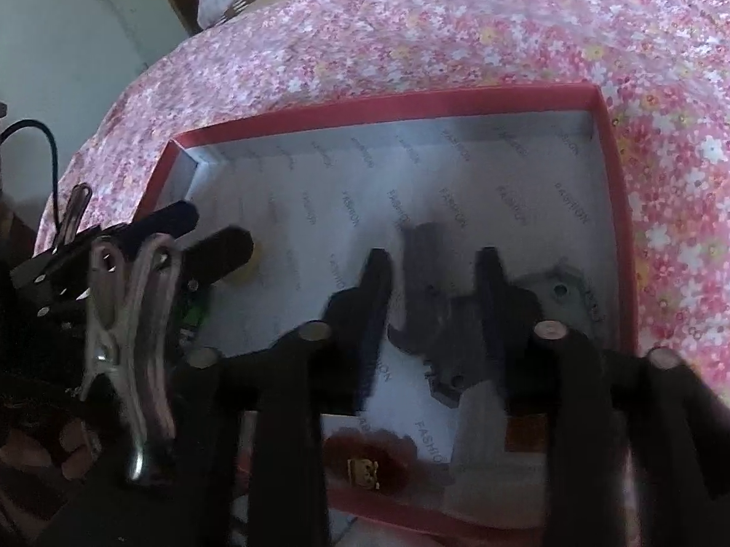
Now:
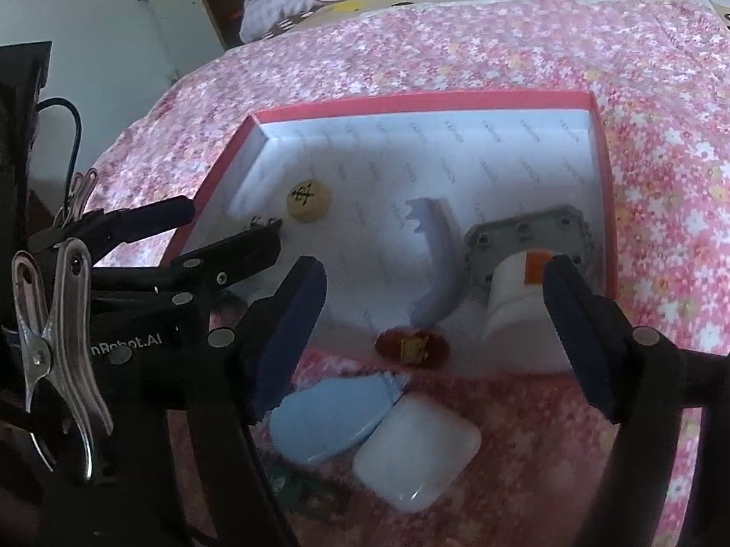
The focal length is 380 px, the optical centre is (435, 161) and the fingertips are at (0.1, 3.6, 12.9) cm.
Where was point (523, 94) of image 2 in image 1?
[503, 91]
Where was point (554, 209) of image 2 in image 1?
[544, 271]
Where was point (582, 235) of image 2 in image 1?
[585, 307]
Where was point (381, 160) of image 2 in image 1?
[318, 192]
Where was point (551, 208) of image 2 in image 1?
[541, 268]
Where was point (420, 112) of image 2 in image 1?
[368, 123]
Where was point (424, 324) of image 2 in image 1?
[378, 428]
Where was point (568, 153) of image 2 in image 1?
[565, 174]
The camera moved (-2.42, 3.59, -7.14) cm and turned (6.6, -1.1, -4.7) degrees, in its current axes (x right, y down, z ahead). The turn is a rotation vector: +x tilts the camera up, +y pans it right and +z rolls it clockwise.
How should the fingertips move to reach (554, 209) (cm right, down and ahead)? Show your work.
In image 1: (544, 271)
Lens distortion: small
Corrected for the turn = (544, 271) rotated by (-6.6, 1.1, 4.7) degrees = (545, 331)
Disparity in y = 331 - 209 = 122 px
Pixels from centre = 331 - 161 = 170 px
Depth = (focal length * move down - pixels from centre * move ahead) / disparity = (380 * 3.59 - 170 * (-7.14)) / 122 = (1364.2 - (-1213.8)) / 122 = 2578 / 122 = 21.1 cm
Right of the camera ≈ 6.9 cm
Down from the camera ≈ 2.8 cm
From the fingertips = (right, down, depth) - fingertips = (6.9, 2.8, 21.1) - (0.1, 3.6, 12.9) = (6.8, -0.8, 8.2) cm
Between the fingers? no
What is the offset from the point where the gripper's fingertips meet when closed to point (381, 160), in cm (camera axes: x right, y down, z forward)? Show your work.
In image 1: (318, 192)
Lens distortion: small
Corrected for the turn = (318, 192) rotated by (-6.6, 1.1, 4.7) degrees = (320, 227)
Disparity in y = 227 - 160 = 67 px
Pixels from centre = 227 - 161 = 66 px
Depth = (focal length * move down - pixels from centre * move ahead) / disparity = (380 * 3.59 - 66 * (-7.14)) / 67 = (1364.2 - (-471.24)) / 67 = 1835.44 / 67 = 27.4 cm
Right of the camera = (x - centre x) * depth / focal length = (381 - 435) * 27.4 / 380 = -3.9 cm
Down from the camera = (y - centre y) * depth / focal length = (160 - 161) * 27.4 / 380 = -0.1 cm
From the fingertips = (right, down, depth) - fingertips = (-3.9, -0.1, 27.4) - (0.1, 3.6, 12.9) = (-4.0, -3.7, 14.5) cm
Between the fingers? no
